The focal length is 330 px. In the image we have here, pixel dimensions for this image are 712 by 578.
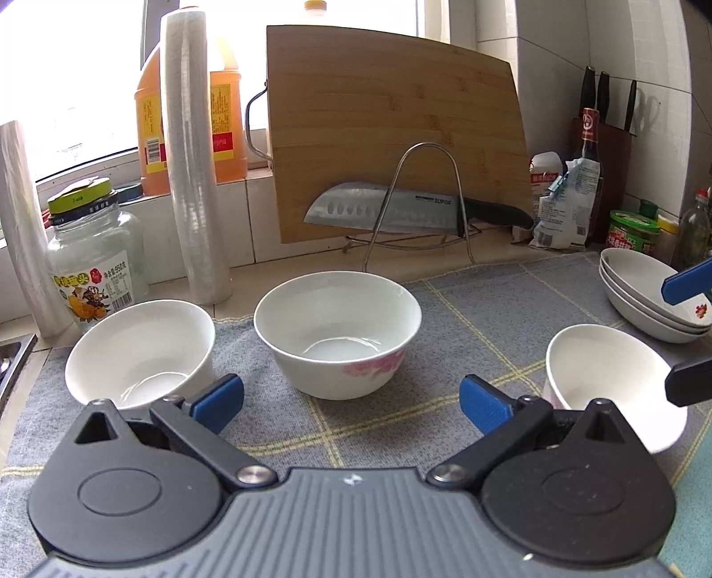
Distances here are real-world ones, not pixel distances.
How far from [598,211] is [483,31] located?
1.277 feet

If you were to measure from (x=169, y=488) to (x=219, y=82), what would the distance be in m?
0.39

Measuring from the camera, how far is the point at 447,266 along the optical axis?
38.7 centimetres

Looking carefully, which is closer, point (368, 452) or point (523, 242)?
point (368, 452)

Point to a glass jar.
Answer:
[95,262]

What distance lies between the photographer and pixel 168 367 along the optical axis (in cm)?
21.8

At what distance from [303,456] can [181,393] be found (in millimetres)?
77

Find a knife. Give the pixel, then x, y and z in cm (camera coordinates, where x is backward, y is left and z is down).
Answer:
(401, 213), at (-33.9, -5.1, -8.8)

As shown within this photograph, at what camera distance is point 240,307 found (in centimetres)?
31.7

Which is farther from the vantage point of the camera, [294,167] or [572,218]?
[572,218]

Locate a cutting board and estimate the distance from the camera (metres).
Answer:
(392, 128), 0.326 metres

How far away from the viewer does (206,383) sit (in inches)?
6.94

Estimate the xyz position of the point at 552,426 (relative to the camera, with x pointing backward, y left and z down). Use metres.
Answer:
(-0.082, -0.060, 0.039)

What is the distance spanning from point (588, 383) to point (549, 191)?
1.162 feet

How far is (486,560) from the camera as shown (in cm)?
3.3

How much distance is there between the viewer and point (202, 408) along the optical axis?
97 millimetres

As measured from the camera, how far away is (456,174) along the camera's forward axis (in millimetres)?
329

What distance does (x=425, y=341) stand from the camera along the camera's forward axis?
26.3 cm

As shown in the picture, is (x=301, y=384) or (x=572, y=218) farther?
(x=572, y=218)

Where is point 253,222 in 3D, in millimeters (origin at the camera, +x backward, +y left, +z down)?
(-380, 119, -91)
